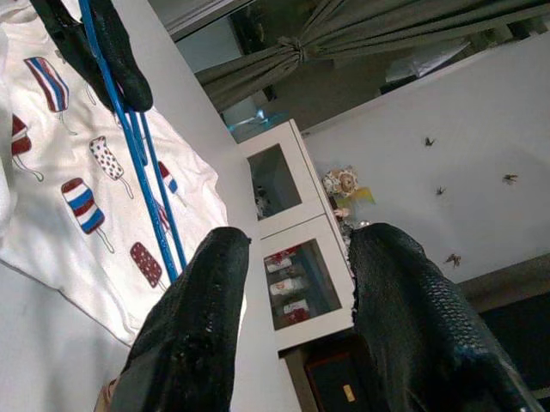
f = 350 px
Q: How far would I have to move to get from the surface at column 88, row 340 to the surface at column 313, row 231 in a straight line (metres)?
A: 0.969 metres
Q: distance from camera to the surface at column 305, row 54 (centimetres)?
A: 160.3 centimetres
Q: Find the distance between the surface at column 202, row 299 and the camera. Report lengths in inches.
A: 2.6 inches
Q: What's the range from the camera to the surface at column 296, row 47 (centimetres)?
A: 160.7 centimetres
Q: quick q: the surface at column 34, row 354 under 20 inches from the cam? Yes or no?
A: Yes
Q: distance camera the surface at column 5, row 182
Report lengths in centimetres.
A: 24.7 centimetres
